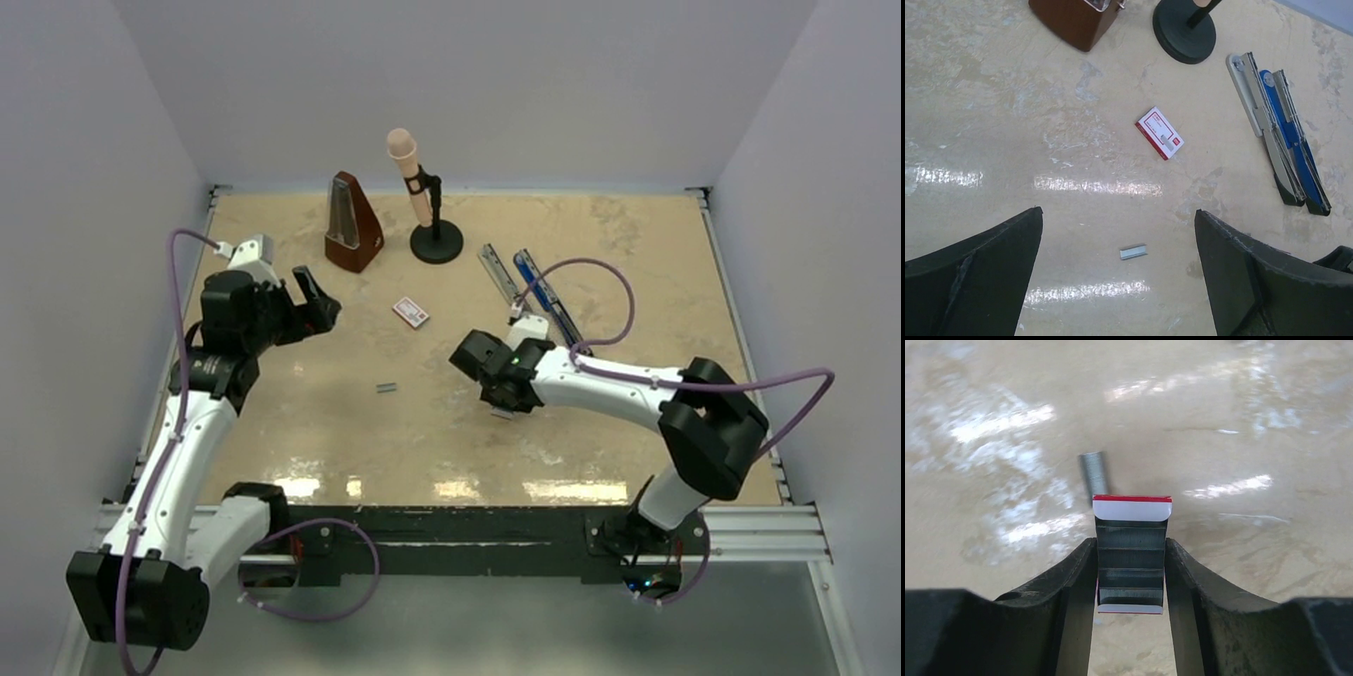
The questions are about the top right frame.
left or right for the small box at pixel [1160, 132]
Right.

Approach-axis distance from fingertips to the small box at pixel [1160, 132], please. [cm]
About 21.4 cm.

